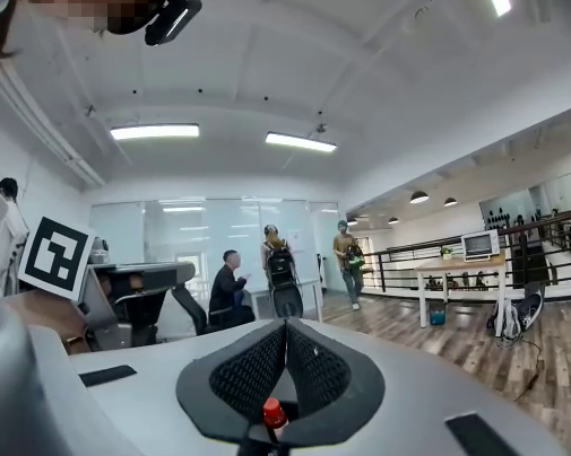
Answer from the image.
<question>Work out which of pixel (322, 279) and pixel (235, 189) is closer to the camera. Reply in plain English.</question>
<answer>It looks like pixel (235, 189) is nearer.</answer>
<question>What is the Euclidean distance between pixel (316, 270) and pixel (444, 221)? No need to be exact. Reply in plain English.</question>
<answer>They're about 14 feet apart.</answer>
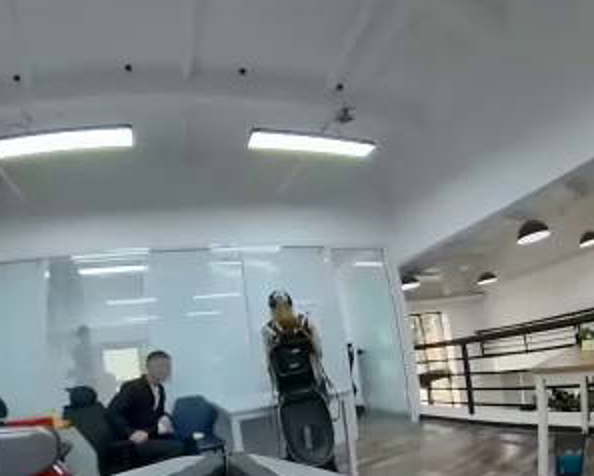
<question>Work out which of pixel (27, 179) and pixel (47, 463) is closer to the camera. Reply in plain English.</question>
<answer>It looks like pixel (47, 463) is nearer.</answer>
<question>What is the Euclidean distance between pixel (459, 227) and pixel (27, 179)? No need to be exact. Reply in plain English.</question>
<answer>They're about 16 feet apart.</answer>
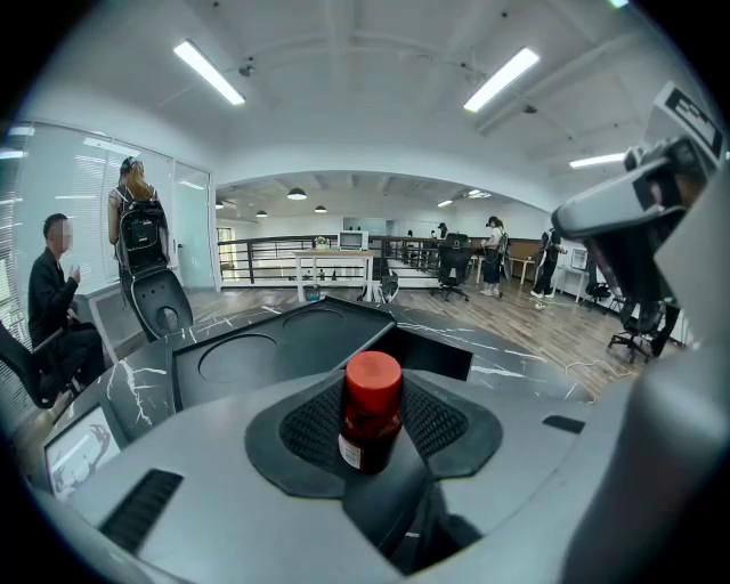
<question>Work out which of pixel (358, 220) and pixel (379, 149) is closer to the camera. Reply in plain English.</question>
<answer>It looks like pixel (379, 149) is nearer.</answer>
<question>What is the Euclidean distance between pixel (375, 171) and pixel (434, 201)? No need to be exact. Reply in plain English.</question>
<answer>They're about 9 feet apart.</answer>
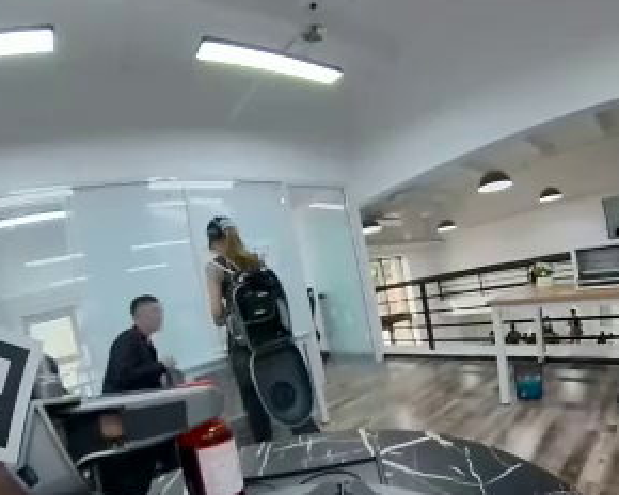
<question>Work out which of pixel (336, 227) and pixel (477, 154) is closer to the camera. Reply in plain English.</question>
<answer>It looks like pixel (477, 154) is nearer.</answer>
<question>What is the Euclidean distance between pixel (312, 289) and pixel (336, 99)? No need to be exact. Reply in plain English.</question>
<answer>They're about 8 feet apart.</answer>
